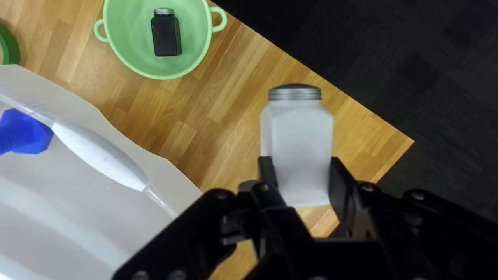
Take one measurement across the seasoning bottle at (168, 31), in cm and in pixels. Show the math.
Actual size ≈ 4.1 cm
Edge pixels: (152, 33), (179, 30)
Size in the image = √((179 - 152)² + (33 - 30)²) = 27 px
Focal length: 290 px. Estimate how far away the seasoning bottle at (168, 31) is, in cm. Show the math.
Depth = focal length × actual size / size in the image = 290 × 4.1 / 27 = 44.0 cm
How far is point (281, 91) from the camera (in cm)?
15.8
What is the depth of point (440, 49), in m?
1.213
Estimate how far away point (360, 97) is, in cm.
128.7
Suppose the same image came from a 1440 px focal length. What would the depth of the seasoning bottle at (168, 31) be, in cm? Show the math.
Depth = focal length × actual size / size in the image = 1440 × 4.1 / 27 = 218.7 cm
